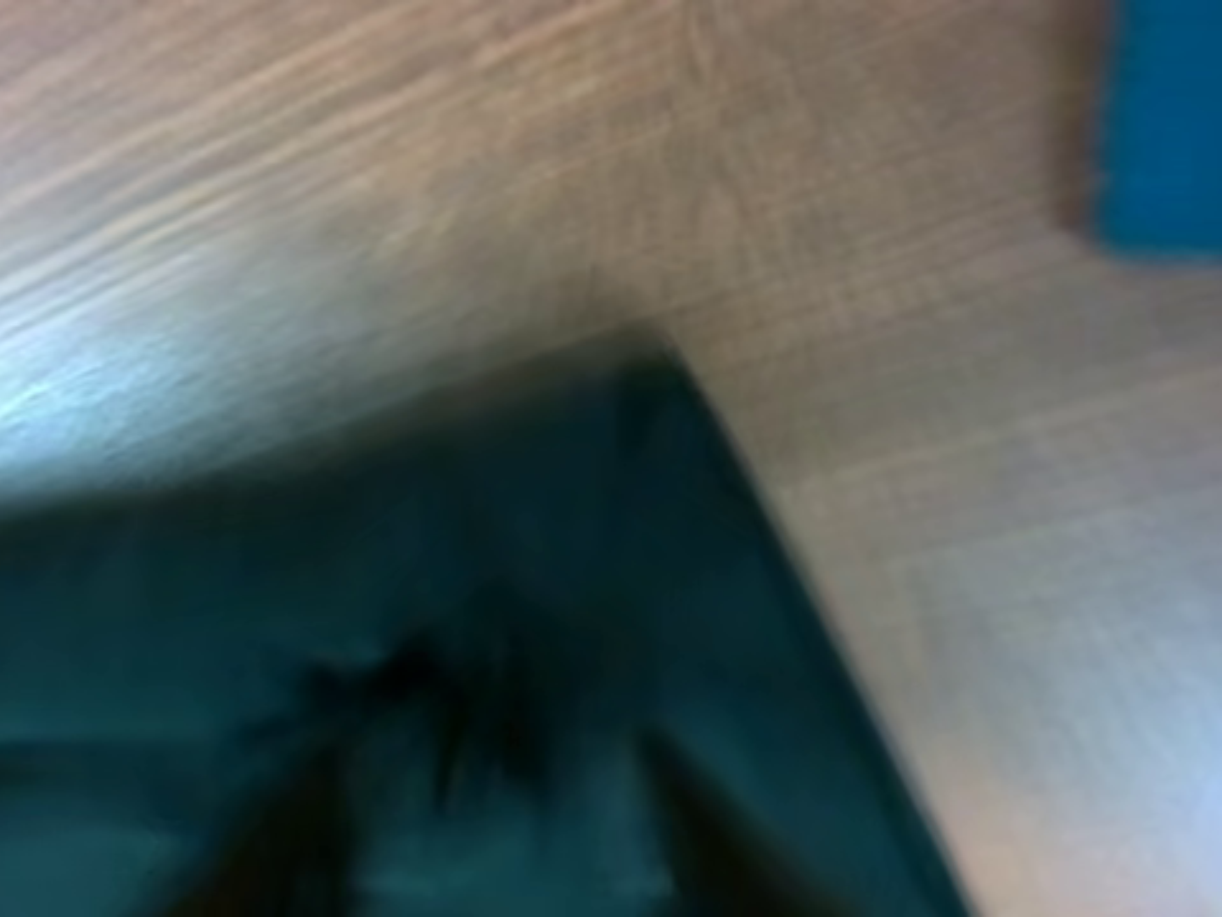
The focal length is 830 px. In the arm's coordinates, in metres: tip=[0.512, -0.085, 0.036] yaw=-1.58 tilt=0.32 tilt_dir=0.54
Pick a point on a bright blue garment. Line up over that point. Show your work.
Bright blue garment: at (1213, 126)
Where the gripper would land: (541, 638)
Gap right in the picture ≈ 0.080 m
Gap up in the picture ≈ 0.073 m
Picture right, in the arm's axes = (cos(yaw), sin(yaw)) = (cos(-1.58), sin(-1.58)) = (-0.009, -1.000)
Picture up, in the arm's axes = (-sin(yaw), cos(yaw)) = (1.000, -0.009)
Move = gap right · picture right + gap up · picture up = 0.080 · (-0.009, -1.000) + 0.073 · (1.000, -0.009) = (0.072, -0.081) m
Goal = tip + move = (0.512, -0.085) + (0.072, -0.081) = (0.584, -0.166) m
Distance to move = √(0.072² + (-0.081)²) = 0.108 m
Lined up before the move (within 0.02 m)? 0.108 ≥ 0.02, so no
